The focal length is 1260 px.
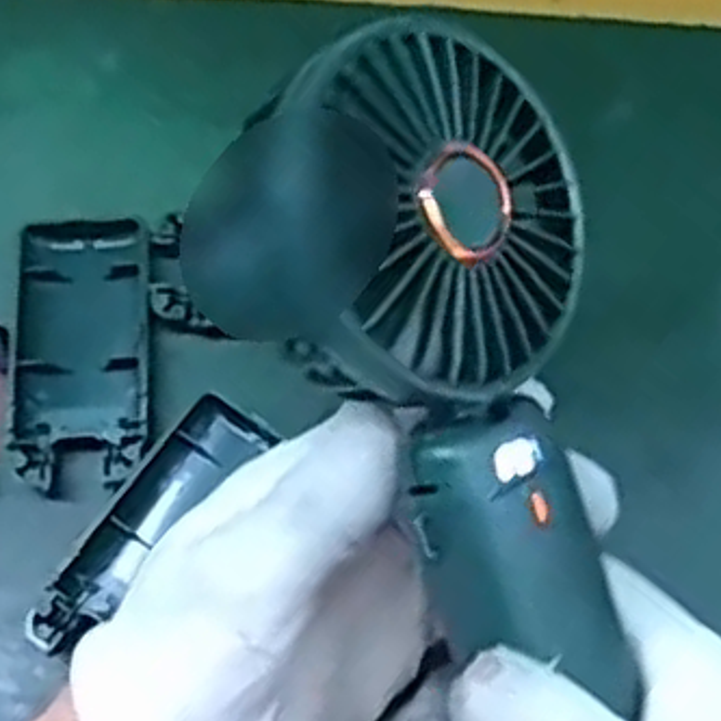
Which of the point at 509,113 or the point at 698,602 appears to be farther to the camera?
the point at 698,602

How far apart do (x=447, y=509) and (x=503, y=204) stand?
71mm

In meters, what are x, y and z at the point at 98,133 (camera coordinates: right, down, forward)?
(-0.096, -0.084, 0.465)

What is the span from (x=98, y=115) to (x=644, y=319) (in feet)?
0.70

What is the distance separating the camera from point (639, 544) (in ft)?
1.32

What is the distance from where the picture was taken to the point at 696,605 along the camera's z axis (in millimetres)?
397

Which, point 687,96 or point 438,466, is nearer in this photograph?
point 438,466

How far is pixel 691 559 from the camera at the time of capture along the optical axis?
1.316ft

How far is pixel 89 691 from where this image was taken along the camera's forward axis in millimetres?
314

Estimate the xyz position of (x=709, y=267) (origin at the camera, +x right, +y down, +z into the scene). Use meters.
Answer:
(0.122, -0.033, 0.434)

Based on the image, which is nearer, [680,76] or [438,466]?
[438,466]

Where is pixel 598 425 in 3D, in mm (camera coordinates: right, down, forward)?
(80, 22, 416)

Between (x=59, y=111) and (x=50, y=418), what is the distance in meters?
0.12

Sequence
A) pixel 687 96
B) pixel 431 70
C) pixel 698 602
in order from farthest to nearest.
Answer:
pixel 687 96 > pixel 698 602 > pixel 431 70

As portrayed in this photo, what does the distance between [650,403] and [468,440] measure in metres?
0.14

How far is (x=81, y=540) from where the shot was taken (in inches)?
15.69

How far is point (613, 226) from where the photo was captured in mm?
437

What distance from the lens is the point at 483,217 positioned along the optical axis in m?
0.29

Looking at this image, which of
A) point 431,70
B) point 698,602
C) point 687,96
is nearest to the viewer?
point 431,70

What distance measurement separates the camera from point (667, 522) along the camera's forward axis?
406 mm

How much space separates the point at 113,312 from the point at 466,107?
0.19 metres

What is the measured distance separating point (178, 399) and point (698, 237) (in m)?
0.19

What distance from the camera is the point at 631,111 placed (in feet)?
1.50
